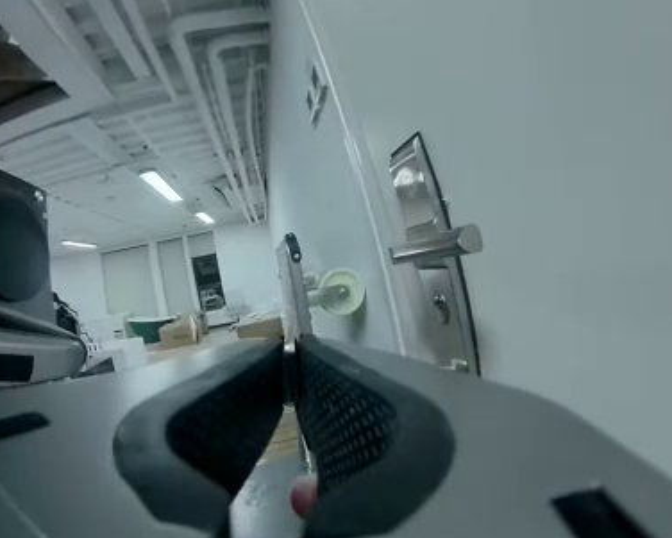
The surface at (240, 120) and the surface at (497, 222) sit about 221 centimeters from each other.
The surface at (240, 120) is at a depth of 187 centimeters.
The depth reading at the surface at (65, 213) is 221 centimeters.
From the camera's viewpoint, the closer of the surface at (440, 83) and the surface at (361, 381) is the surface at (361, 381).
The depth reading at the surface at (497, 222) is 22 centimeters.
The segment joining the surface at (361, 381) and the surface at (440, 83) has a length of 27 centimeters.
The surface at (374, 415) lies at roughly 8 centimeters from the camera.
